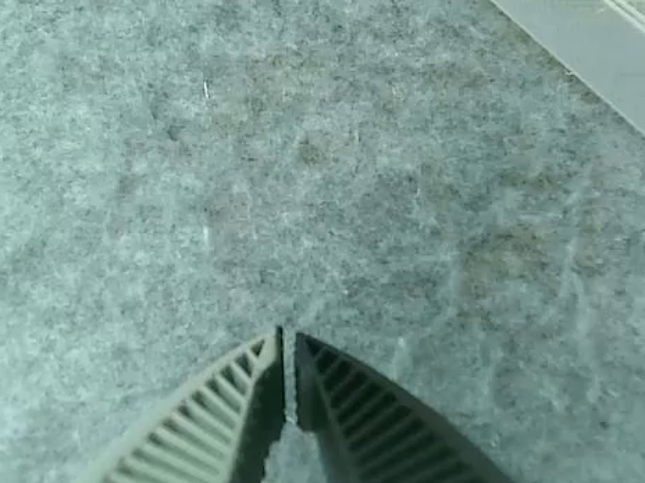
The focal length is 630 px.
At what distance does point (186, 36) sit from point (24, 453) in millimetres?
117

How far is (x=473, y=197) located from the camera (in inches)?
6.57

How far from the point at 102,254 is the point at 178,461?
82 mm

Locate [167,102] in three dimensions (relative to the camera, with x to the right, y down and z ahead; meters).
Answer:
(-0.043, -0.039, 0.175)

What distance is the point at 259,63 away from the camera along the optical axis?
0.586ft

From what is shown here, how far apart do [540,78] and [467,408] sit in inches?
3.72

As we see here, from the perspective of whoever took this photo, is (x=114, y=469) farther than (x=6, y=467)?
No

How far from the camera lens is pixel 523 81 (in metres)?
0.18

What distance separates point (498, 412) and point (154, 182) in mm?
106

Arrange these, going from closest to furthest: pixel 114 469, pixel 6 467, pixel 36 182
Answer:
pixel 114 469 → pixel 6 467 → pixel 36 182

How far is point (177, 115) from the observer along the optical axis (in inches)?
6.84

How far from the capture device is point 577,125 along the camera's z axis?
17.3 cm

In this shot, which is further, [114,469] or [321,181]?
[321,181]

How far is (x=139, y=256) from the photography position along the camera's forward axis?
162 millimetres

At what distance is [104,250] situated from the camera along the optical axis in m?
0.16

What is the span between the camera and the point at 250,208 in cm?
16.6

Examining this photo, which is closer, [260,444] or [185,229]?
[260,444]

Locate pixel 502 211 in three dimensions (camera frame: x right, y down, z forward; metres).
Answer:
(0.048, -0.008, 0.166)

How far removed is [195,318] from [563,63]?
0.12 m

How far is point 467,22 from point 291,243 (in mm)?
84

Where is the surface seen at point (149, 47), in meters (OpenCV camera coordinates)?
(-0.049, -0.055, 0.180)

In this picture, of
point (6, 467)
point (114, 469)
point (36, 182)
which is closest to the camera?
point (114, 469)

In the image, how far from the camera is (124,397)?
0.15 m
